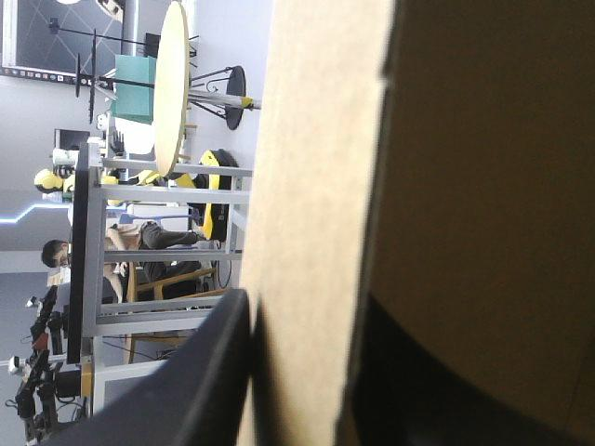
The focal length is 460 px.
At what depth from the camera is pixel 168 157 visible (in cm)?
213.7

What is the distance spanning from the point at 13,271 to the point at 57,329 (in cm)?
342.9

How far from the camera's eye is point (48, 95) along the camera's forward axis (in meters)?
4.82

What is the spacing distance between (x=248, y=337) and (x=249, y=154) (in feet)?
9.65

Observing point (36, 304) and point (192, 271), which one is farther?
point (192, 271)

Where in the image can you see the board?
(316, 186)

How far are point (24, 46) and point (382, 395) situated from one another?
562.4 centimetres

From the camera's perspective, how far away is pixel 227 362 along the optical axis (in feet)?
0.28

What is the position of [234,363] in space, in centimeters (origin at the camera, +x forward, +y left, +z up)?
(9.2, 1.2, -3.3)

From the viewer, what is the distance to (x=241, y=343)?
9.8cm

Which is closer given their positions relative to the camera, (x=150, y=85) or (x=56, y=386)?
(x=56, y=386)

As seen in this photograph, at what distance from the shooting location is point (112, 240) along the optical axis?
3.48m

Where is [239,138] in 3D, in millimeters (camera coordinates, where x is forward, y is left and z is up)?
(3233, 384, 433)

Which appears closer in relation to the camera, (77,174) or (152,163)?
(77,174)

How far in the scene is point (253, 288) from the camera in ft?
0.39

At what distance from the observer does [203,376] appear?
77 millimetres

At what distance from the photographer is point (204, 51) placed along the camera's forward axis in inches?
162.90

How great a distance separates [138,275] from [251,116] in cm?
142.7
